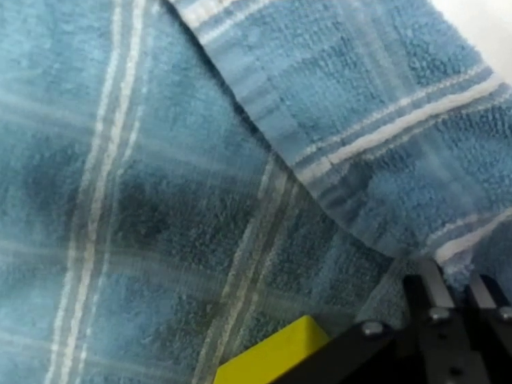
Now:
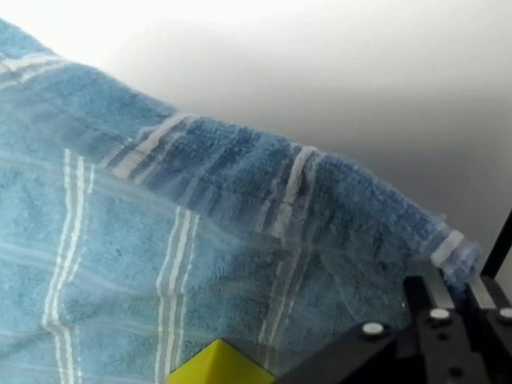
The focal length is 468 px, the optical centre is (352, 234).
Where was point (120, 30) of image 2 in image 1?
out of view
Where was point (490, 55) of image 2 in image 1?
out of view
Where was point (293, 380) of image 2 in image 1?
on the gripper
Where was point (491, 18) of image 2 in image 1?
out of view
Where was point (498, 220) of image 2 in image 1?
out of view
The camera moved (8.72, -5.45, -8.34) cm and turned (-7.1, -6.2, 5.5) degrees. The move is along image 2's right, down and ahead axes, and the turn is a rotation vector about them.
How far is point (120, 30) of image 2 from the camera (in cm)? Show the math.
Same point in image 1: out of view, so can't triangulate
Depth by eye ~ 19.7 cm
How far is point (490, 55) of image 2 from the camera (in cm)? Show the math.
Same point in image 1: out of view, so can't triangulate
Depth by eye ~ 20.2 cm
